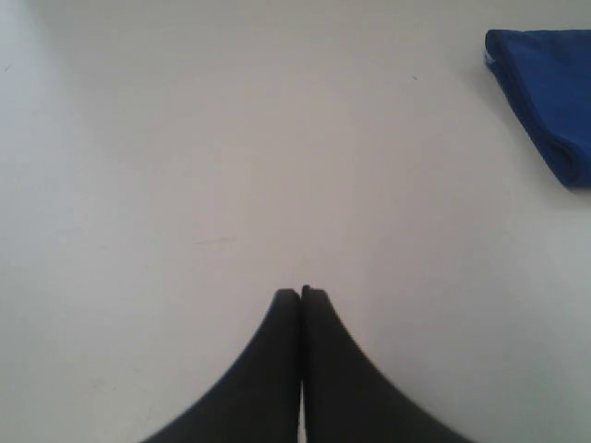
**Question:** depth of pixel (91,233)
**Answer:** About 11.1 in.

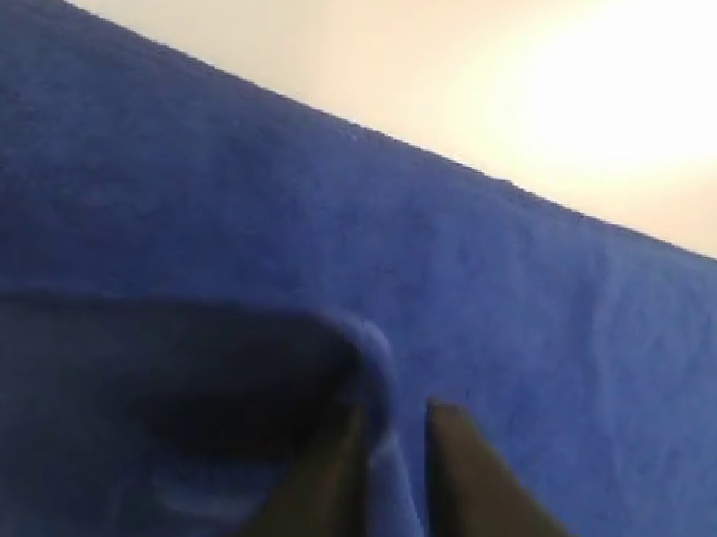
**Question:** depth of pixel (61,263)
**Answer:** About 6.4 in.

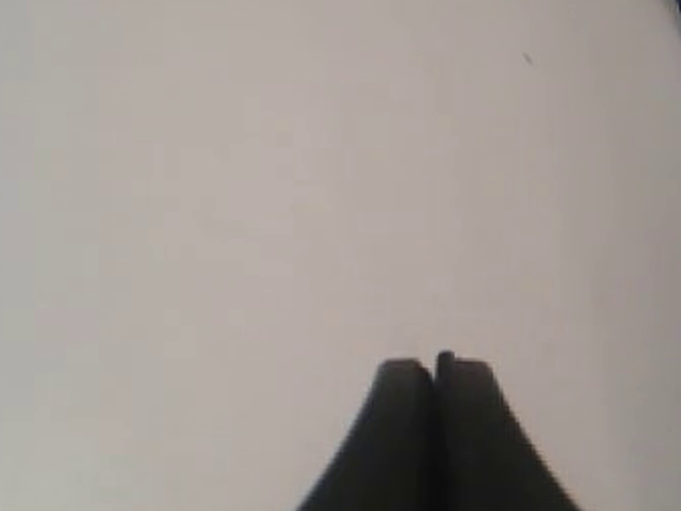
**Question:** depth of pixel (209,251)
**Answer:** About 14.8 in.

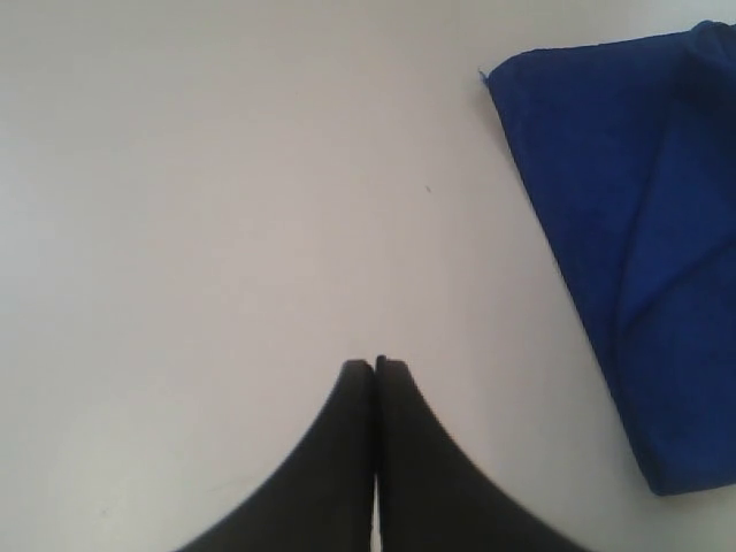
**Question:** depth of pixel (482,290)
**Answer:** About 15.0 in.

